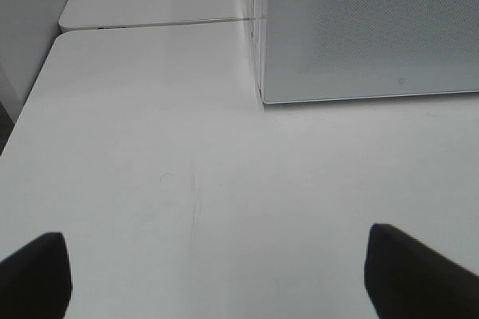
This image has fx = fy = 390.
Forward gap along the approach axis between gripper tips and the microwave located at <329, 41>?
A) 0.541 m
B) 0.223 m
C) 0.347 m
C
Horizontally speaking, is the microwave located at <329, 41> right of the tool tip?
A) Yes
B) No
A
